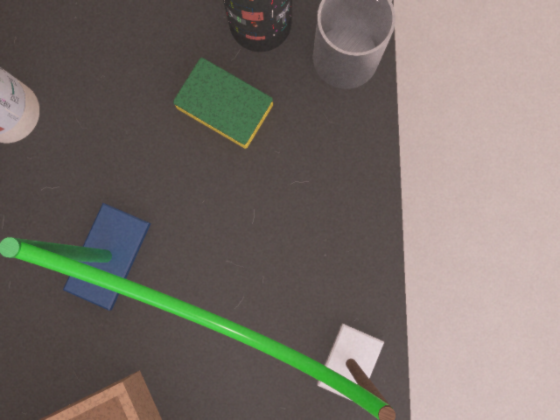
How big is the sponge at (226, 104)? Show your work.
Physical span ≈ 10.1 cm
Edges: (186, 80), (261, 124)
Span in the image = √((261 − 186)² + (124 − 80)²) = 87 px
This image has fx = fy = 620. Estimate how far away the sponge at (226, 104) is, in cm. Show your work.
Depth = focal length × physical span ÷ span in the image = 620 × 10.1 ÷ 87 = 72.0 cm
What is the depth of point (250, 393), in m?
0.707
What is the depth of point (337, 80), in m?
0.714
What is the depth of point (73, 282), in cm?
70.7
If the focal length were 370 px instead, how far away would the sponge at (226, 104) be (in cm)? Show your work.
Depth = focal length × physical span ÷ span in the image = 370 × 10.1 ÷ 87 = 43.0 cm
